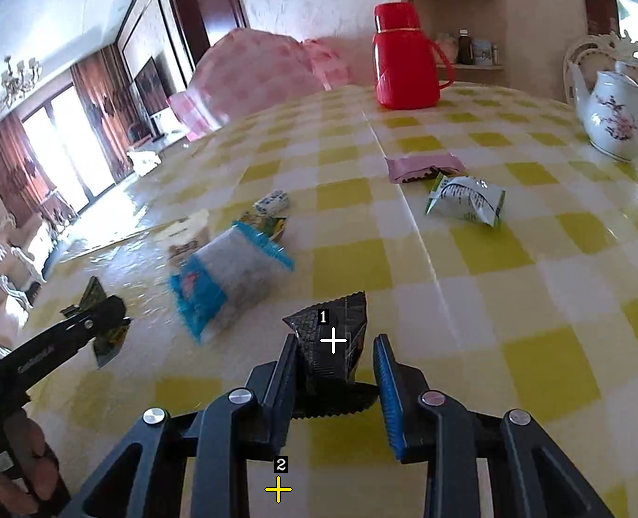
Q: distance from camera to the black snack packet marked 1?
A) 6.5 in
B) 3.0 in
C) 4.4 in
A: C
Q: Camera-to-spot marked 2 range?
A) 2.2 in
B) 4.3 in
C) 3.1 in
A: B
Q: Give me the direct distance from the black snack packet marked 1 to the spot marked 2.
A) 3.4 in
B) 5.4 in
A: A
